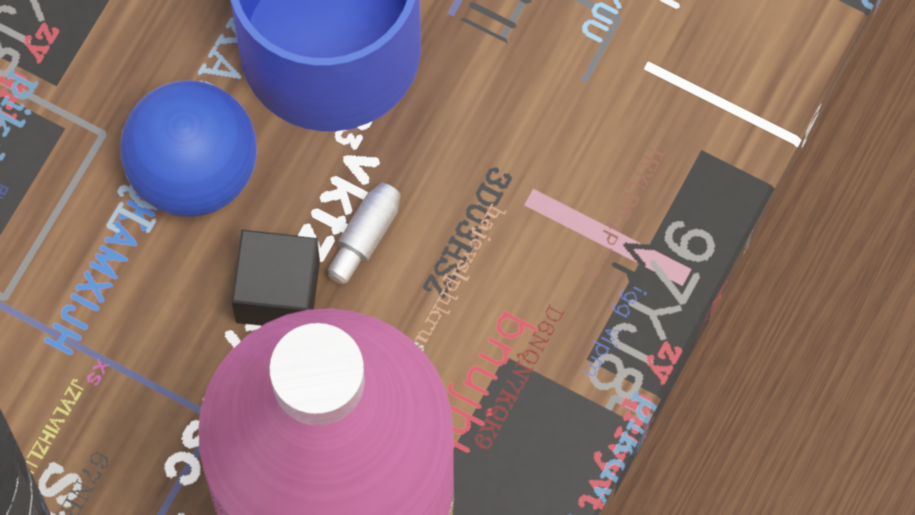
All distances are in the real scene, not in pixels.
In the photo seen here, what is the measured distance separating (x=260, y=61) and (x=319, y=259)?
0.088 metres

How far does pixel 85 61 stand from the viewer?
4.895 feet

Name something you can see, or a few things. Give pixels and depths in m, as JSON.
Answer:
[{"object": "bottle", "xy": [327, 422], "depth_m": 1.135}, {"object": "cube", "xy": [274, 276], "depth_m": 1.429}]

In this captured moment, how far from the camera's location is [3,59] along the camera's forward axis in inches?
58.75

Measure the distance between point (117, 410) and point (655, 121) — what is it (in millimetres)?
259

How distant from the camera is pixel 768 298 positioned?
229.6 centimetres

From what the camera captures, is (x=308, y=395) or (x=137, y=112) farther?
(x=137, y=112)

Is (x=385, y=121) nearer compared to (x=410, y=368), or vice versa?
(x=410, y=368)

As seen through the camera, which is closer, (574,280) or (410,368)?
(410,368)

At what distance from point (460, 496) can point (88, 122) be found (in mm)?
227

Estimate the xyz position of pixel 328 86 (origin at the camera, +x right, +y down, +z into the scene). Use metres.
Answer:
(-0.053, -0.070, 1.430)

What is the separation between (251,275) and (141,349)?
6.1 centimetres

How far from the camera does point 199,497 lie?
1.434 m

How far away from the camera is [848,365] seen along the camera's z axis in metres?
2.282

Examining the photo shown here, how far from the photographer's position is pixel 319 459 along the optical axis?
3.788ft

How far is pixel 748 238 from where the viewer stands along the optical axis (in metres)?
1.474

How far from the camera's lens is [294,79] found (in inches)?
56.22

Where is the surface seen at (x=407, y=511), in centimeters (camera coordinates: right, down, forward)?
(-1.7, 8.6, 118.8)
